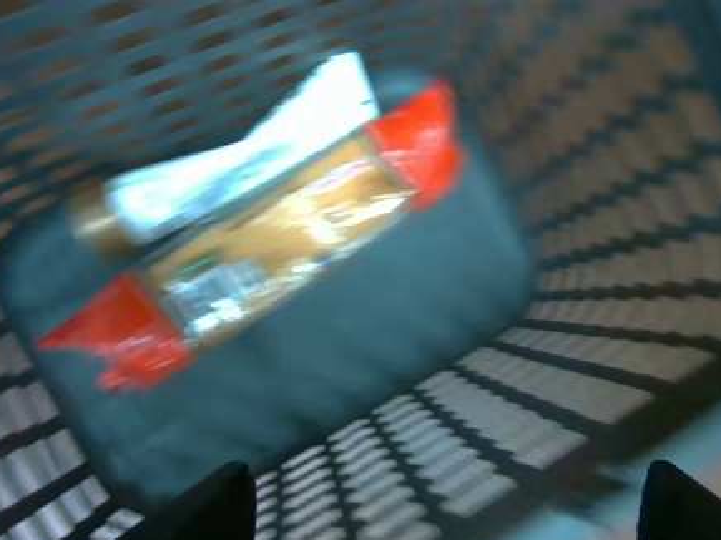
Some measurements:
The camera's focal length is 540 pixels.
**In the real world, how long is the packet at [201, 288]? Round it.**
about 11 in

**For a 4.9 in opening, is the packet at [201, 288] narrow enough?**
yes

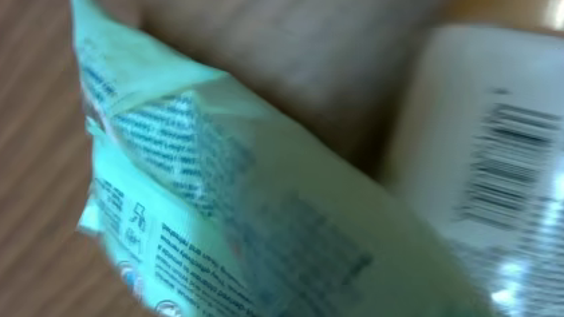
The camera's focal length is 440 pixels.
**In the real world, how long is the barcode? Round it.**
about 1 in

